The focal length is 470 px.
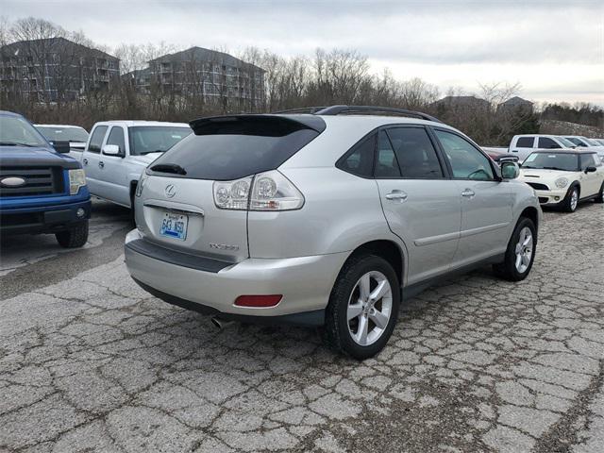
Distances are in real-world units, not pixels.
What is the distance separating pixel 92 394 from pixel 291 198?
1.66 meters

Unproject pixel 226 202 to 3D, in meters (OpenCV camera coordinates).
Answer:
(-0.44, -0.14, 2.75)

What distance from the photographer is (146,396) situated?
278cm

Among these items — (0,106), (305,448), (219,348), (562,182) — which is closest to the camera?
(305,448)

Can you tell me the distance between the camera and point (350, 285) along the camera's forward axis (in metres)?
3.02

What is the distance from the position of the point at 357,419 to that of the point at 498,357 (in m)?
1.34

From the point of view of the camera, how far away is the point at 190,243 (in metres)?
2.95

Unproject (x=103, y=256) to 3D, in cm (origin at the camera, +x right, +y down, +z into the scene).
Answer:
(-260, 39, 618)

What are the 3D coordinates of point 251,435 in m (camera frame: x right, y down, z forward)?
(-0.26, 1.08, 2.43)

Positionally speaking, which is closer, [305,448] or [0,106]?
[305,448]

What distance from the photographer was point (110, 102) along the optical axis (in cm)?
3419

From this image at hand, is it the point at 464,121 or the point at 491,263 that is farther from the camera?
the point at 464,121

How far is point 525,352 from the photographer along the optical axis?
3.43 metres

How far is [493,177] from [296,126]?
253 cm

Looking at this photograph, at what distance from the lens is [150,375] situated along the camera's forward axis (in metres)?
3.04

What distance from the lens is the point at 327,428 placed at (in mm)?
2500

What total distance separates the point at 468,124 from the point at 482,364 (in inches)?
1407

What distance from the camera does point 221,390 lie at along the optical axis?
9.43 feet

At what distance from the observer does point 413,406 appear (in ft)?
8.91

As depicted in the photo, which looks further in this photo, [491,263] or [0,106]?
[0,106]

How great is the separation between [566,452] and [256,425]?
1561mm

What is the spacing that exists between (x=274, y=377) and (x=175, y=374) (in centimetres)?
65

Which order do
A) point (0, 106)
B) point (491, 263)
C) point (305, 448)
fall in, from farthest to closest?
point (0, 106) → point (491, 263) → point (305, 448)
